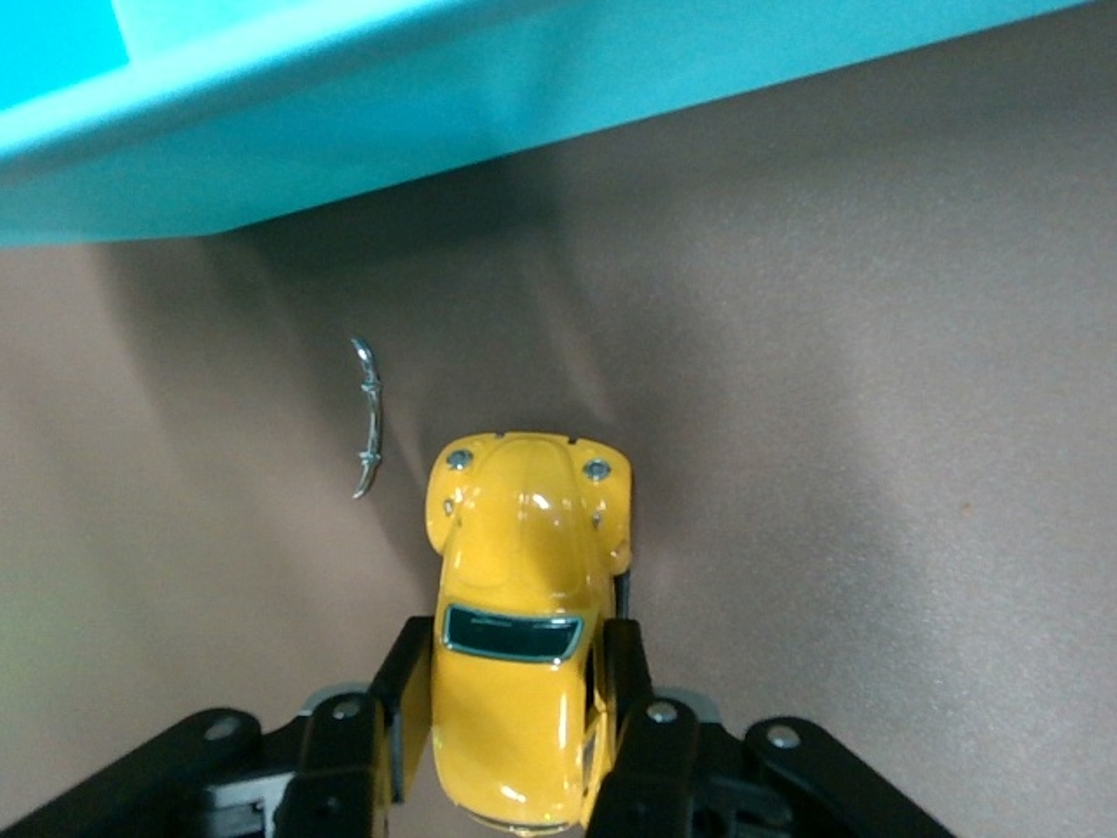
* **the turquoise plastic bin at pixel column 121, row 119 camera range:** 7.6 centimeters.
